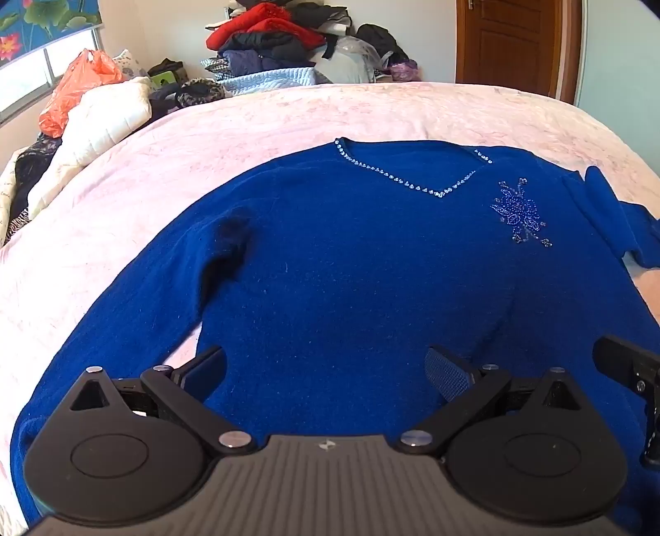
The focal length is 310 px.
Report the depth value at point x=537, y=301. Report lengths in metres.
About 0.20 metres from the camera.
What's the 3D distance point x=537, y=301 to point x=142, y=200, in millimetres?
Around 476 millimetres.
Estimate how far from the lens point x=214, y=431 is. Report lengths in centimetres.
6 centimetres, roughly.
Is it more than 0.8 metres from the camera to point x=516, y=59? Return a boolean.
True
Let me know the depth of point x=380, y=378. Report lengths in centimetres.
Roughly 18 centimetres from the viewpoint.
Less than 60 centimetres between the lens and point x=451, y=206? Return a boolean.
True
